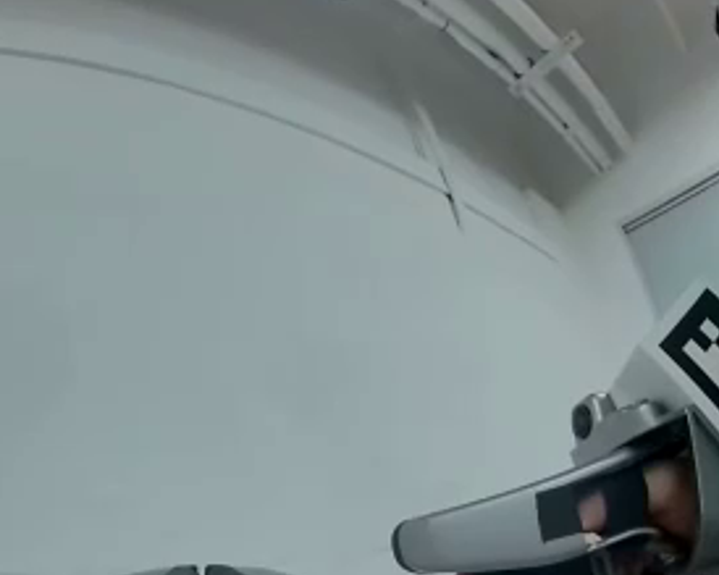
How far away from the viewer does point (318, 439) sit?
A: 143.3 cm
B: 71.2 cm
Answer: B
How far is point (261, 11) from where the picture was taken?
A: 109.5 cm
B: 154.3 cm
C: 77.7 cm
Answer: B
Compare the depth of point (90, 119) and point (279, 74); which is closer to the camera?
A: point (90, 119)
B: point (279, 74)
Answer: A
